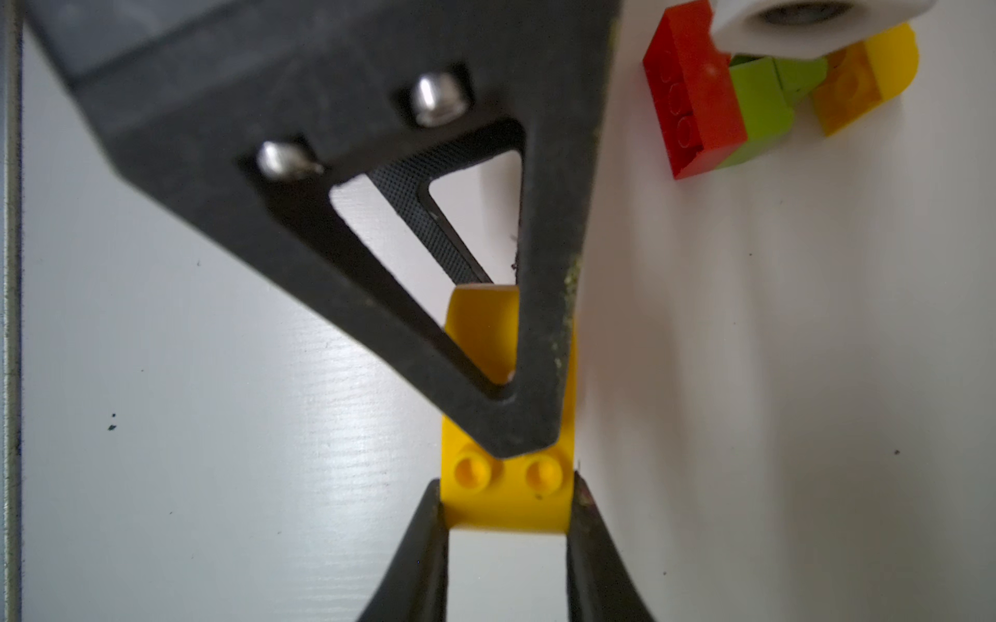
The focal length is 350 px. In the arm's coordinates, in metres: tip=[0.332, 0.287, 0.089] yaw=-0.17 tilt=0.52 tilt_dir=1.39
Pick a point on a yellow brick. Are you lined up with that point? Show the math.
Yellow brick: pixel (507, 506)
Going straight down, the gripper lands at: (503, 506)
Gap right in the image ≈ 0.001 m
Gap up in the image ≈ 0.006 m
Image right, in the arm's axes = (cos(yaw), sin(yaw)) = (cos(-0.17), sin(-0.17)) = (0.986, -0.169)
Image up, in the arm's axes = (-sin(yaw), cos(yaw)) = (0.169, 0.986)
Move = gap right × image right + gap up × image up = 0.001 × (0.986, -0.169) + 0.006 × (0.169, 0.986) = (0.002, 0.006) m
New position = tip + move = (0.332, 0.287) + (0.002, 0.006) = (0.334, 0.293) m
Distance to move = √(0.002² + 0.006²) = 0.006 m
Lined up (within 0.02 m)? 0.006 < 0.02, so yes
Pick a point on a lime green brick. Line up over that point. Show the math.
Lime green brick: pixel (762, 108)
Going straight down, the gripper lands at: (503, 506)
Gap right in the image ≈ 0.115 m
Gap up in the image ≈ 0.136 m
Image right, in the arm's axes = (cos(yaw), sin(yaw)) = (cos(-0.17), sin(-0.17)) = (0.986, -0.169)
Image up, in the arm's axes = (-sin(yaw), cos(yaw)) = (0.169, 0.986)
Move = gap right × image right + gap up × image up = 0.115 × (0.986, -0.169) + 0.136 × (0.169, 0.986) = (0.136, 0.115) m
New position = tip + move = (0.332, 0.287) + (0.136, 0.115) = (0.468, 0.402) m
Distance to move = √(0.136² + 0.115²) = 0.178 m
Lined up already (within 0.02 m)? 0.178 ≥ 0.02, so no
